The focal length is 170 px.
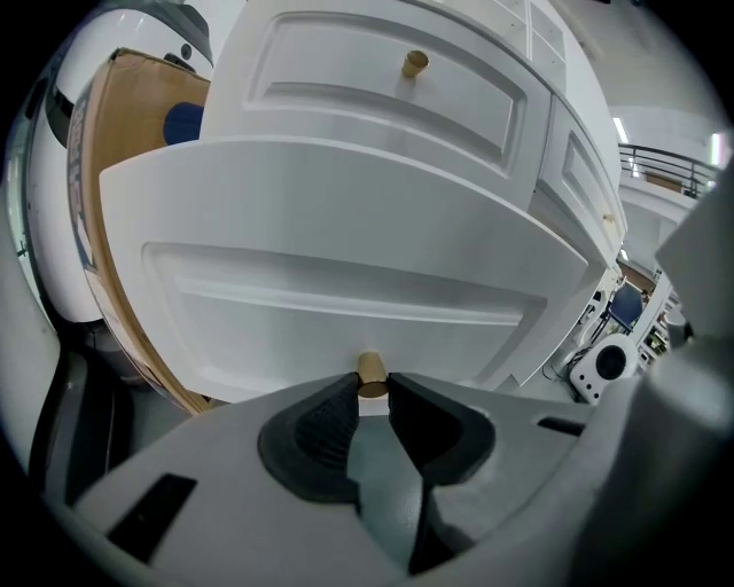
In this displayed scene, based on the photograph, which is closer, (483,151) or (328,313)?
(328,313)

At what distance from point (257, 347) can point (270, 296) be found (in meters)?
0.049

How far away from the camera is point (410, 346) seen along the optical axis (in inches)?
5.12

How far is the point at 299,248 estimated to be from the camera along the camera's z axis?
94mm

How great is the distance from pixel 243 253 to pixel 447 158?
19.6cm

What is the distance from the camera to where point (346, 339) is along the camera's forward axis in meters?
0.122

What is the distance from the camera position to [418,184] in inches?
3.33

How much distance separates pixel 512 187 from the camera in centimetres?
15.4

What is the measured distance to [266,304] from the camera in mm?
106

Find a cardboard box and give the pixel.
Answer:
(127, 122)

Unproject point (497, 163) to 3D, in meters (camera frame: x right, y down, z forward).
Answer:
(0.143, -0.144, 0.140)

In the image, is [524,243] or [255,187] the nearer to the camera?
[255,187]

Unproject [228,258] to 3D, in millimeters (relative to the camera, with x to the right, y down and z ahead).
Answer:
(-92, -22, 94)

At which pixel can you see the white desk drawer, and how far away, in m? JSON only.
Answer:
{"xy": [343, 287], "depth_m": 0.108}

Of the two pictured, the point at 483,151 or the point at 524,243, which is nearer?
the point at 524,243

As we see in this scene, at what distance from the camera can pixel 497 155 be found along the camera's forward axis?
13.5 cm

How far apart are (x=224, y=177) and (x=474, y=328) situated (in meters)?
0.202

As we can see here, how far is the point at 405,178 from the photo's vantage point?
3.24 inches

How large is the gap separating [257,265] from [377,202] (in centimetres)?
8.2
